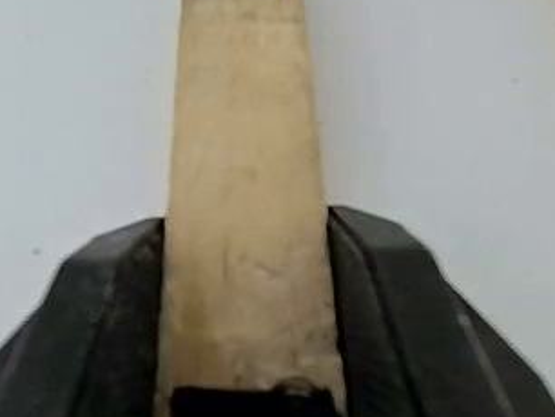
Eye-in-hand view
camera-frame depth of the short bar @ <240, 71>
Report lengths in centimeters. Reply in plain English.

The depth of the short bar @ <240, 71> is 10.7 cm.

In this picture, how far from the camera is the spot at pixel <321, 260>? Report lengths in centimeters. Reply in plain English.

Judging by eye, the spot at pixel <321, 260> is 8.8 cm from the camera.

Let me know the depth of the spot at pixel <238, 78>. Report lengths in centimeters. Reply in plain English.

Seen from the camera, the spot at pixel <238, 78> lies at a depth of 10.7 cm.

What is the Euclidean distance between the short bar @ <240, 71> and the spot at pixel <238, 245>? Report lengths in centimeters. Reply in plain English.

The short bar @ <240, 71> and the spot at pixel <238, 245> are 3.8 cm apart.

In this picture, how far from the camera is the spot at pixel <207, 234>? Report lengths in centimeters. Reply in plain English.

The distance from the camera to the spot at pixel <207, 234> is 9.0 cm.

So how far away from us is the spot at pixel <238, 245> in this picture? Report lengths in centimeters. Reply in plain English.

The spot at pixel <238, 245> appears at a camera distance of 8.9 cm.

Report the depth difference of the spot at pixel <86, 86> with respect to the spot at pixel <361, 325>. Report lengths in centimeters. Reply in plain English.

The distance from the camera to the spot at pixel <86, 86> minus the distance to the spot at pixel <361, 325> comes out to 5.4 cm.

